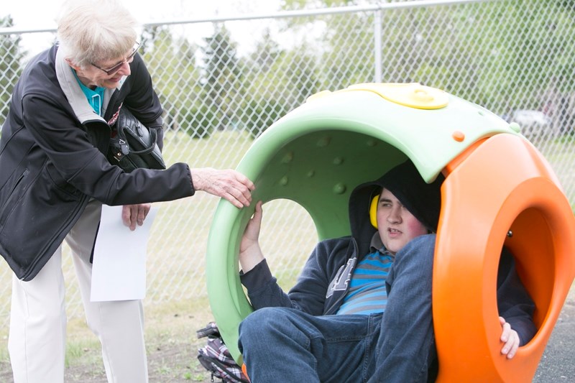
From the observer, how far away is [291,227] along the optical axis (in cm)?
576

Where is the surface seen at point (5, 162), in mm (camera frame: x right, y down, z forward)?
(-1040, -106, 2523)

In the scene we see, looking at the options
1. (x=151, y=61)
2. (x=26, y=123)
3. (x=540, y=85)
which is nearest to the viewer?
(x=26, y=123)

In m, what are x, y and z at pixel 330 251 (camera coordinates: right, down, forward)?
(0.19, 0.26, 2.99)

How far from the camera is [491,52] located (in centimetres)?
765

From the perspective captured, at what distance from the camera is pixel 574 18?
6918 mm

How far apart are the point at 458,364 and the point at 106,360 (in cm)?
145

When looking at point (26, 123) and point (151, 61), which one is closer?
point (26, 123)

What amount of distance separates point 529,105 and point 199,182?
235 inches

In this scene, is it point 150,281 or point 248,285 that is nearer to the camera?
point 248,285

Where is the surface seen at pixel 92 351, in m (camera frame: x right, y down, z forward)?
(-1.18, 0.97, 4.14)

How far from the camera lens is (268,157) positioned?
101 inches

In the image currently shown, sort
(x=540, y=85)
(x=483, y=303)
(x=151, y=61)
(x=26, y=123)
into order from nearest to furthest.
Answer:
1. (x=483, y=303)
2. (x=26, y=123)
3. (x=151, y=61)
4. (x=540, y=85)

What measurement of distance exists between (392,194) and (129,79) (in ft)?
3.69

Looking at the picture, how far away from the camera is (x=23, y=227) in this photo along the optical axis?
2455 mm

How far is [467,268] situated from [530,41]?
18.1ft

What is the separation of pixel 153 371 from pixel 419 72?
5.09 m

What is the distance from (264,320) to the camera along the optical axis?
7.18 feet

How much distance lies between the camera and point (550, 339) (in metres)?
3.93

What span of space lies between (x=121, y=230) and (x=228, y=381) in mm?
756

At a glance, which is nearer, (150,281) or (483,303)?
(483,303)

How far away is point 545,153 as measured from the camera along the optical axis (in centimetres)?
761

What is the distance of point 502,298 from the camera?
243 cm
